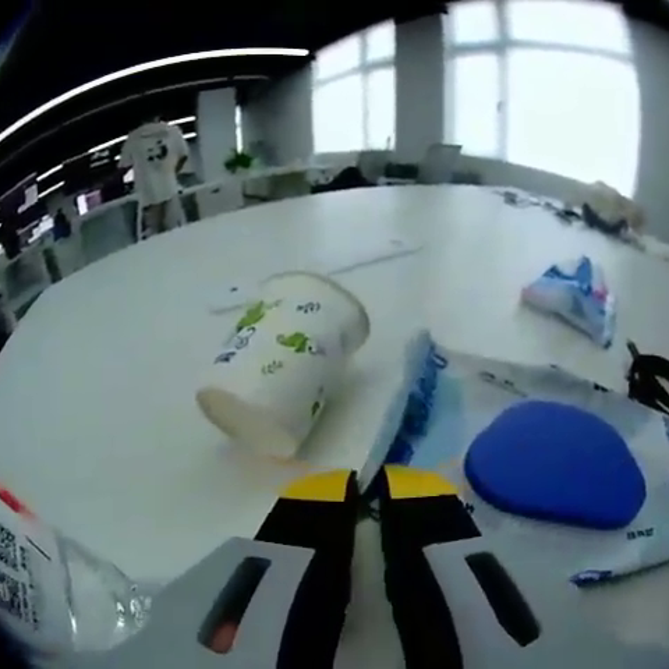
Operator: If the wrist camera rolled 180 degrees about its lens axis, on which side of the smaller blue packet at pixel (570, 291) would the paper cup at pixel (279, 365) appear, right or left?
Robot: right
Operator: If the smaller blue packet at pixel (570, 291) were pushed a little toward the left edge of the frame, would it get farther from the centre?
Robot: no
